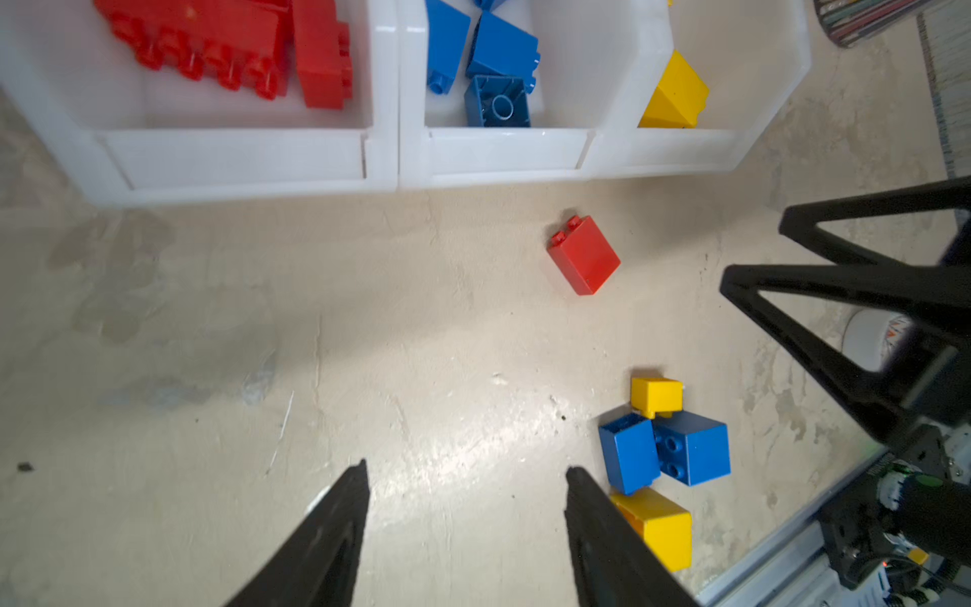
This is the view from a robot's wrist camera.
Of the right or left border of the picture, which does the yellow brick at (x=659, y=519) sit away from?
left
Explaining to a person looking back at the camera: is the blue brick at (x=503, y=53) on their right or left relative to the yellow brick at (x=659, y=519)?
right
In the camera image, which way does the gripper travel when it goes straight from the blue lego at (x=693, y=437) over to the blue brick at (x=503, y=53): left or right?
left
